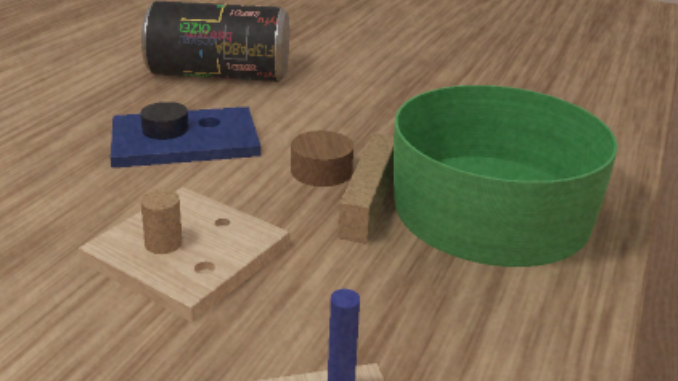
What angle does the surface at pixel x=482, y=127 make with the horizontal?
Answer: 86 degrees.
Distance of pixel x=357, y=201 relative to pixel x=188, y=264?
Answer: 4.2 in.
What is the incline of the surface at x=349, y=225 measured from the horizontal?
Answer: 90 degrees.
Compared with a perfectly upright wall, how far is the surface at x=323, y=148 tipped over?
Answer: 90 degrees.
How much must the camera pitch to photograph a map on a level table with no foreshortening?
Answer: 59 degrees.
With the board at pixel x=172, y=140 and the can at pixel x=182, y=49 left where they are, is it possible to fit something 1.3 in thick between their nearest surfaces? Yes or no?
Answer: Yes.
